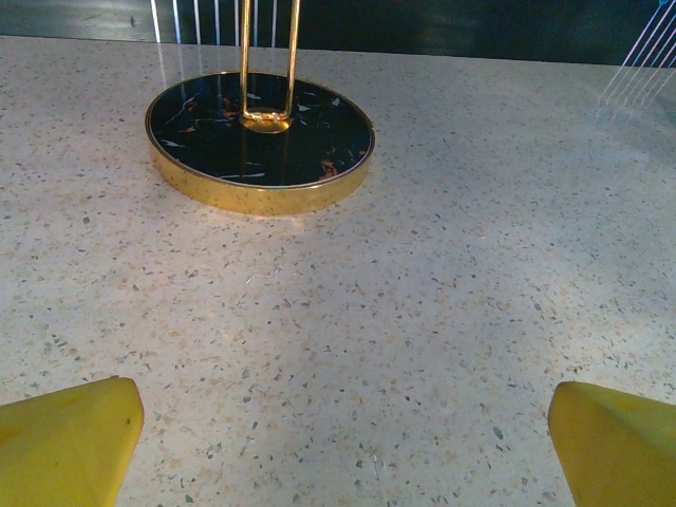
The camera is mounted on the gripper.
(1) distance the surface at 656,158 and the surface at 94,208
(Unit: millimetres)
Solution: 475 mm
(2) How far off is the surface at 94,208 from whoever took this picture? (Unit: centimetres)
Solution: 23.0 cm
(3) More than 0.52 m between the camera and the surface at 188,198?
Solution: no
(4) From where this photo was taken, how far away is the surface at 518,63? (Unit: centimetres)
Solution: 51.3 cm
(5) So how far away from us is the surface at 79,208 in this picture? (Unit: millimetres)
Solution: 229 mm
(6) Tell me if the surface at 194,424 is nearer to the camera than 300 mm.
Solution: yes
